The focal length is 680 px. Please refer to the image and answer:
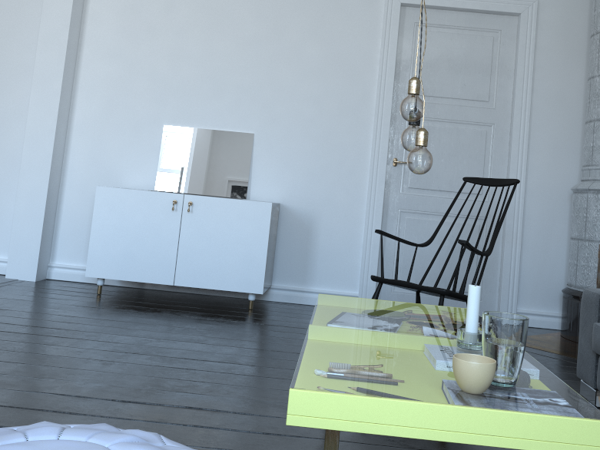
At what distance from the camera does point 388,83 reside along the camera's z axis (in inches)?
198

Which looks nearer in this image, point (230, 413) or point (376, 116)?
point (230, 413)

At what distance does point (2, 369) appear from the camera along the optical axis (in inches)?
108

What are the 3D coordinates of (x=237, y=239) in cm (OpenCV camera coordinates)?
(-42, 10, 461)

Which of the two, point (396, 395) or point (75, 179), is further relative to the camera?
point (396, 395)

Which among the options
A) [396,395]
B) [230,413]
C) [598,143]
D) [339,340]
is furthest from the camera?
[396,395]

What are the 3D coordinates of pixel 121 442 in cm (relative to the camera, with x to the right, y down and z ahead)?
(-25, 31, 102)

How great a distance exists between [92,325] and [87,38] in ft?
8.33

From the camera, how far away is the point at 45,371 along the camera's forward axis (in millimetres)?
2778

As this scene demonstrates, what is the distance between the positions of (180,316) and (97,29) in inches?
96.4

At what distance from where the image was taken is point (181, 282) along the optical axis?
4.64 m

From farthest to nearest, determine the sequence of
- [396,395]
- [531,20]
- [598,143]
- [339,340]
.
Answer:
[396,395] → [339,340] → [531,20] → [598,143]

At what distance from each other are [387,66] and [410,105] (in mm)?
3260

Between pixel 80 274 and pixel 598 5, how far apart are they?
4.26 metres

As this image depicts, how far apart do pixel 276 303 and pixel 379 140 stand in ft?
4.69

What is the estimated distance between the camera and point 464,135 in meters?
5.09

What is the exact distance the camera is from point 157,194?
4635 mm

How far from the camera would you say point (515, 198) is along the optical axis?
5000mm

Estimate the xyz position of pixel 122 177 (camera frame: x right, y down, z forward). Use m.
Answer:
(-1.35, -0.37, 5.22)

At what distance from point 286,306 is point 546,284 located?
1.93 meters

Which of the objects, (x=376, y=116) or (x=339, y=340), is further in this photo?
(x=339, y=340)

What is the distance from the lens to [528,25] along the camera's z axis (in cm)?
496

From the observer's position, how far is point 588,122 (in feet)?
15.2
